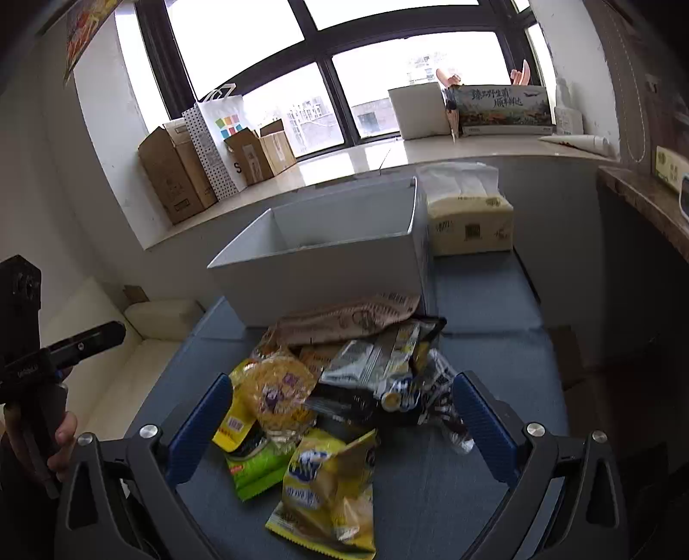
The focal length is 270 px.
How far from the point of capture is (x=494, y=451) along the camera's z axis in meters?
0.063

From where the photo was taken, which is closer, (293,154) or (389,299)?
(389,299)

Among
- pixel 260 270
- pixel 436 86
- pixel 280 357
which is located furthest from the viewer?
pixel 436 86

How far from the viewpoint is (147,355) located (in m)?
0.966

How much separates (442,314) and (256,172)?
0.843 metres

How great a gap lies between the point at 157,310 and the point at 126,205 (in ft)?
1.527

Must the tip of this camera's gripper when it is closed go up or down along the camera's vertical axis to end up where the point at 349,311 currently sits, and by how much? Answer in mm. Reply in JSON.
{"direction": "up", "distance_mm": 24}

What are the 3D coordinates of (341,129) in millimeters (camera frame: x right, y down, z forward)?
(9, -669, 894)

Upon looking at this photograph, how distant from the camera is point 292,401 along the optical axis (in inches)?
9.55

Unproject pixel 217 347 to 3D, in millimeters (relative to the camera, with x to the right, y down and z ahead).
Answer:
(-200, 81, 398)

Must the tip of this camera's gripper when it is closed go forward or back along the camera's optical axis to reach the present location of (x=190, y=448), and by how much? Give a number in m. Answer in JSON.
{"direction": "back", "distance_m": 0.063}

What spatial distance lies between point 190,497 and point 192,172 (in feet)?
3.166

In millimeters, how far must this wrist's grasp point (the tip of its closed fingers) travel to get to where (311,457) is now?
92

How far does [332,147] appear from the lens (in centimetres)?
96.4

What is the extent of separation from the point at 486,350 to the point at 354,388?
148 millimetres

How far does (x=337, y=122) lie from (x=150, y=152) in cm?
75.4

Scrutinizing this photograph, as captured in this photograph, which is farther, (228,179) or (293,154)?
(293,154)

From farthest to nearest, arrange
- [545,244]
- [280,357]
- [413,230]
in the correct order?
[545,244] > [280,357] > [413,230]

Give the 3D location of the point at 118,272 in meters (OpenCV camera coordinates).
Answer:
(-1.129, -0.130, 1.002)

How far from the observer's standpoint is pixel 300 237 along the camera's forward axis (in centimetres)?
51.3

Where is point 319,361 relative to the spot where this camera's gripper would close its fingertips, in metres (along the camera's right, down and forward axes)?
(-0.024, 0.034, 0.161)

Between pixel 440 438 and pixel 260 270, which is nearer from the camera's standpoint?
pixel 440 438

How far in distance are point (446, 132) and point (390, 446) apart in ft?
2.716

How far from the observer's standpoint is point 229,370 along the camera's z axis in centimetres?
34.9

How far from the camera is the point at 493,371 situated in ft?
0.738

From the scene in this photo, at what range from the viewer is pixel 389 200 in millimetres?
415

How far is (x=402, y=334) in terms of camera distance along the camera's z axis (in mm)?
238
